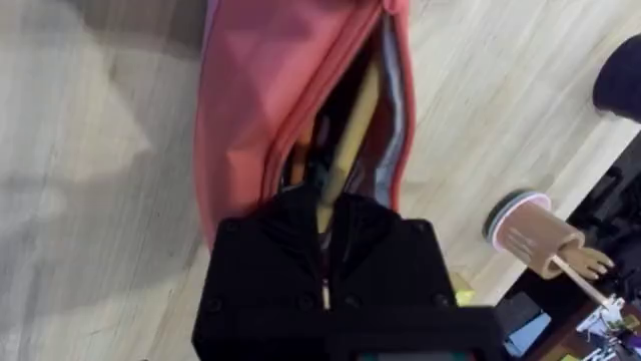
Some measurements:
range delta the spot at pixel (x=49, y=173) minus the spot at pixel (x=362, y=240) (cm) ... 6.8
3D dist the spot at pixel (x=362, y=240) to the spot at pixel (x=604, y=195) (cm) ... 273.5
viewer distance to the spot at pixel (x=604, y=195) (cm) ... 226.8
